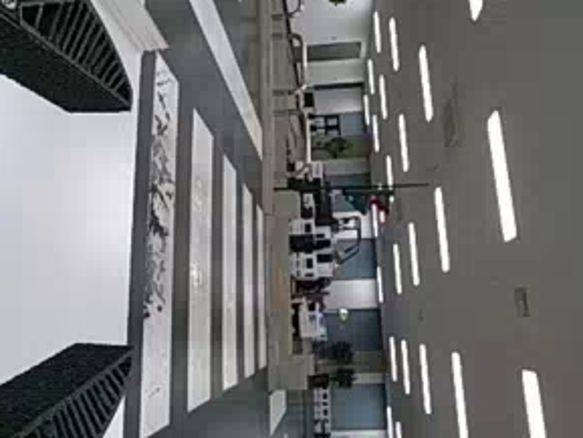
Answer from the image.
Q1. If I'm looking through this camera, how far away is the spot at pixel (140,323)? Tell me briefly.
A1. 7.6 ft or so.

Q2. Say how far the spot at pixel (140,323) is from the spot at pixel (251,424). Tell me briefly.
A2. Roughly 10.5 ft.

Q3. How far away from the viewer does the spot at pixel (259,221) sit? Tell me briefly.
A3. Estimated at 20.4 ft.

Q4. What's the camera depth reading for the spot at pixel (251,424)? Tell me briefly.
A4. That's 16.2 ft.

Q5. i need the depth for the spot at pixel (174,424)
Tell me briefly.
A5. Approximately 8.9 ft.

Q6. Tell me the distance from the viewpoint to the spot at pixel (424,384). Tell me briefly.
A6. I'd estimate 26.7 ft.

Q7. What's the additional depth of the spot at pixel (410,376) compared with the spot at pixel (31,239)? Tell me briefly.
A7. Depth difference is 30.1 ft.

